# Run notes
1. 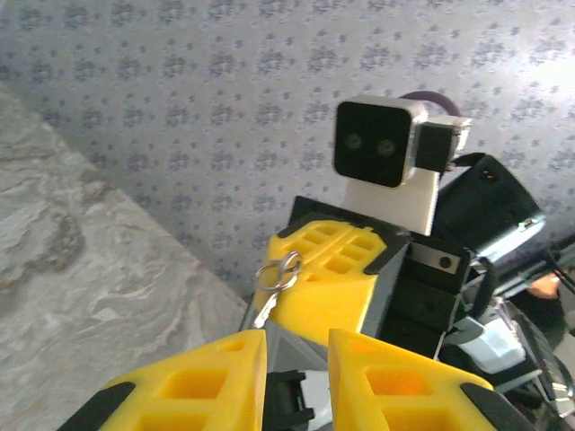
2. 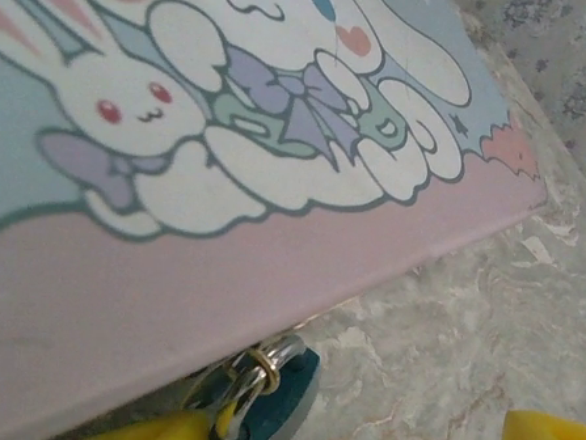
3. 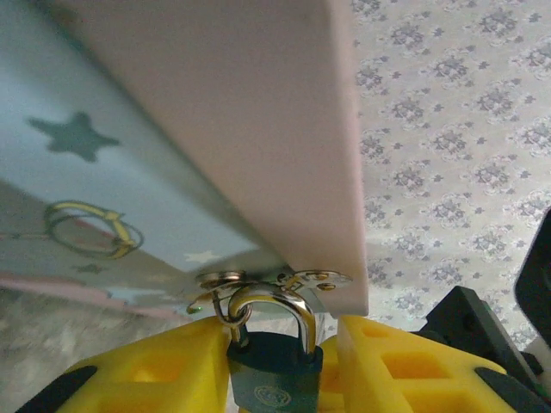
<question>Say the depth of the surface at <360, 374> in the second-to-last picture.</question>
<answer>approx. 163mm</answer>
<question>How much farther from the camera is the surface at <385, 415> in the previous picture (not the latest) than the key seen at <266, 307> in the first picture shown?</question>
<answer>58mm</answer>
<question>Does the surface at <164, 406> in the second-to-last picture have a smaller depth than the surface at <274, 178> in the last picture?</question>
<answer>no</answer>
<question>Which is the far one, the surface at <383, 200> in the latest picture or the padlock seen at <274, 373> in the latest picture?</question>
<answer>the surface at <383, 200> in the latest picture</answer>
